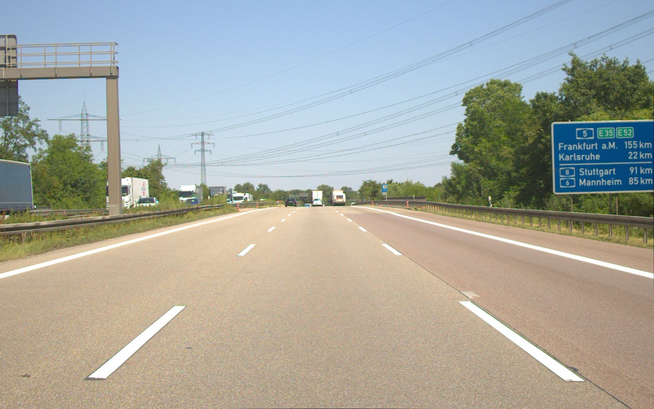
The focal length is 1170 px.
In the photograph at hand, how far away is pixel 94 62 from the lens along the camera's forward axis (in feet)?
167

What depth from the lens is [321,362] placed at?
33.8 feet

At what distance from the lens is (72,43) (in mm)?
50281

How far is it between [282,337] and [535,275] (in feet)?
31.4

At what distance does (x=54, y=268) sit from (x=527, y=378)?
14.8m

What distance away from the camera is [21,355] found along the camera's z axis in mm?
10820

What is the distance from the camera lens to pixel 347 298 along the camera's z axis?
16.5 metres

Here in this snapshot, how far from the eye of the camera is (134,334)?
1229 centimetres

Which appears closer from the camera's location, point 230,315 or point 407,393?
point 407,393

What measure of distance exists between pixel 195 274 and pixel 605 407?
13.2 meters

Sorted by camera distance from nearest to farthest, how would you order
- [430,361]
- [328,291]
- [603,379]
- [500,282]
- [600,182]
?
1. [603,379]
2. [430,361]
3. [328,291]
4. [500,282]
5. [600,182]

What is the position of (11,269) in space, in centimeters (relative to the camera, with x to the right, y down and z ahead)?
(-600, 131, 2236)

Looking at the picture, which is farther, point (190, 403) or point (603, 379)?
point (603, 379)

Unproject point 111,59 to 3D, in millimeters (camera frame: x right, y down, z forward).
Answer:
(-9210, -6047, 50298)

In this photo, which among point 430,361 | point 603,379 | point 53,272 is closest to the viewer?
point 603,379

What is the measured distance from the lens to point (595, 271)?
21547 millimetres

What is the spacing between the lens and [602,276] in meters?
20.5

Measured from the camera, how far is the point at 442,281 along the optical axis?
19353 millimetres

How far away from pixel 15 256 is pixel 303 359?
678 inches

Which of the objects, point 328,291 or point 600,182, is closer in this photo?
point 328,291

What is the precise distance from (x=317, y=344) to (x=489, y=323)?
2.61 metres

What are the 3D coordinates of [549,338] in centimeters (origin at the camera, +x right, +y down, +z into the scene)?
(231, 141, 1199)

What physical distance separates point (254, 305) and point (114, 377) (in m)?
6.03
